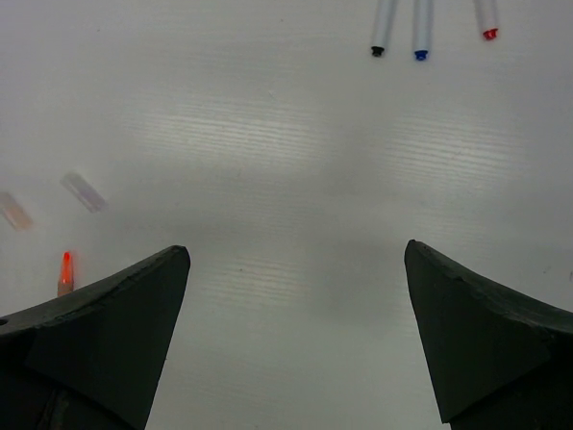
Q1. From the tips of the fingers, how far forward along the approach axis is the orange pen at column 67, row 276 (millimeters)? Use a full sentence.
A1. Measured along the approach axis, the fingertips are short of the orange pen at column 67, row 276 by 84 mm.

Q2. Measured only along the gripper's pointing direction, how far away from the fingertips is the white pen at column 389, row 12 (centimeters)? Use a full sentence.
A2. The approach-axis offset between the TCP and the white pen at column 389, row 12 is 19.7 cm.

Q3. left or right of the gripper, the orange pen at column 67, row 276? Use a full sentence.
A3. In this image, the orange pen at column 67, row 276 sits on the gripper's left.

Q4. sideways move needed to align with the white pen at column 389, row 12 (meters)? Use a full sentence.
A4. The side offset from the fingertips to the white pen at column 389, row 12 works out to 0.064 m to the right.

